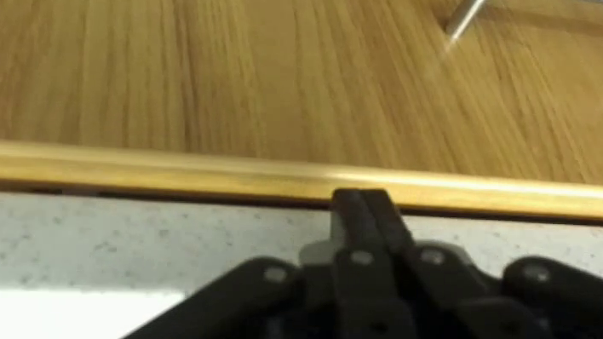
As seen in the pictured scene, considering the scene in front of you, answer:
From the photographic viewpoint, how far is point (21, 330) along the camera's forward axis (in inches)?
6.33

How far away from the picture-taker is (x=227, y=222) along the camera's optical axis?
7.15 inches

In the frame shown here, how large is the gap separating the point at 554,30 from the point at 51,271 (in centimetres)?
23.7

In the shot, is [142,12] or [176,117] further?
[142,12]

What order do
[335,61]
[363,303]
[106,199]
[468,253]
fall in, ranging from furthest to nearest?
[335,61] > [468,253] > [106,199] > [363,303]

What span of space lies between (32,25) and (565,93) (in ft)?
0.665

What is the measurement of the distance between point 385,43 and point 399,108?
35mm

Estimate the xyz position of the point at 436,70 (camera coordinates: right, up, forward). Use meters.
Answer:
(0.051, 0.038, 0.242)

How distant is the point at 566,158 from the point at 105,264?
0.543ft

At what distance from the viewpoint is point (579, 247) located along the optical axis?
0.711 ft

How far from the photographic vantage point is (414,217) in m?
0.207

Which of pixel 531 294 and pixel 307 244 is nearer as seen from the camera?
pixel 531 294

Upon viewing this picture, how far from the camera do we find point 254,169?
0.183 meters

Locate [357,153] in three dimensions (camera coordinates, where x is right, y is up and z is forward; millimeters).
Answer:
(17, 5, 201)

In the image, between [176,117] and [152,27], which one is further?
[152,27]

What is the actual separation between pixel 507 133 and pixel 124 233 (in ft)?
0.460

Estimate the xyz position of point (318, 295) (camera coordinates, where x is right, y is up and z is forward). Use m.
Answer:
(0.003, -0.025, 0.126)

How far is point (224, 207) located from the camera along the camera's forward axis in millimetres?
185

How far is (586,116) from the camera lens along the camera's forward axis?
0.836 ft

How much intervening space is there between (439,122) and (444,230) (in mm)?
41

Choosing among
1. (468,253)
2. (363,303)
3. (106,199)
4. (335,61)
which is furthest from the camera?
(335,61)

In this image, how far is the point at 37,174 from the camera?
0.548 ft

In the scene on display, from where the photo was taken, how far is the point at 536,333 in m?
0.102
